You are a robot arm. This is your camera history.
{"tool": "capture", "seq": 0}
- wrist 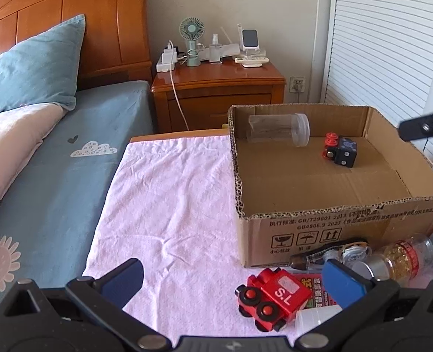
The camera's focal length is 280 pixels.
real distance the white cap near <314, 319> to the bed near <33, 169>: 69.5 cm
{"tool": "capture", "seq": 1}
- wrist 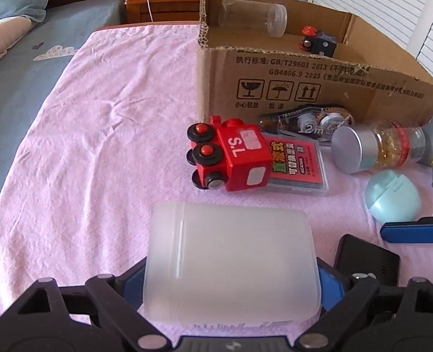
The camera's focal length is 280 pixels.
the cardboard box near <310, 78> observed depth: 19.8 cm
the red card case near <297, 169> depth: 20.1 cm
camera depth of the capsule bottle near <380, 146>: 19.2 cm
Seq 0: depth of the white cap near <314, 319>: 17.9 cm
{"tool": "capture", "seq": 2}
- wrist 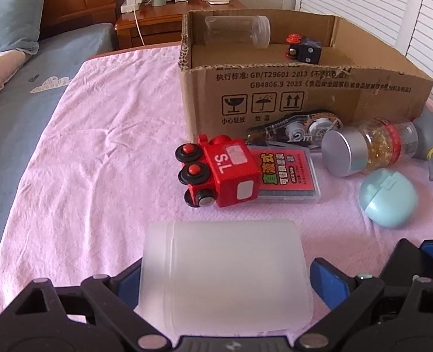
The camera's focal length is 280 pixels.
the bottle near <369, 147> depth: 19.3 cm
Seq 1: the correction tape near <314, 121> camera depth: 21.8 cm
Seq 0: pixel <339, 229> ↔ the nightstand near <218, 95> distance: 78.9 cm
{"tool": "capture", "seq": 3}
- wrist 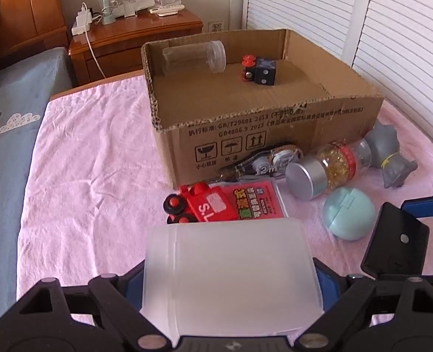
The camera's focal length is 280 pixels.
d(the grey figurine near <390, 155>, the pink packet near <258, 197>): 15.8 cm
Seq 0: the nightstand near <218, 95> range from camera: 94.2 cm
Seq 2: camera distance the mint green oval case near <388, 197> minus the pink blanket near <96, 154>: -6.8 cm
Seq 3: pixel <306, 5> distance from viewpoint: 79.0 cm
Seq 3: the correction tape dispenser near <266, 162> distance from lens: 26.3 cm
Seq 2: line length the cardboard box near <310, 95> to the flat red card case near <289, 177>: 7.2 cm
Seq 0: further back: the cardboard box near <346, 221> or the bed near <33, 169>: The bed
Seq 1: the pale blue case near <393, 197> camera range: 17.6 cm
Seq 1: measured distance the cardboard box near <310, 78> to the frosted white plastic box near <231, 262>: 15.7 cm
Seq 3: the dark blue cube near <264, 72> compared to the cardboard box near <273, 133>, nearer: The cardboard box
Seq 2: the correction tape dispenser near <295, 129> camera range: 22.2 cm
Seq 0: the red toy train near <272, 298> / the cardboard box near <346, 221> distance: 9.7 cm
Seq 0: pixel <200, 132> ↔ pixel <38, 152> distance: 49.8 cm
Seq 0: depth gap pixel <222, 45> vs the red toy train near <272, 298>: 93.1 cm
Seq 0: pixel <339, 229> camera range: 23.5 cm
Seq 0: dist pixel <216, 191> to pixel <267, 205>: 7.7 cm
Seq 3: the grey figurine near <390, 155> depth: 26.0 cm
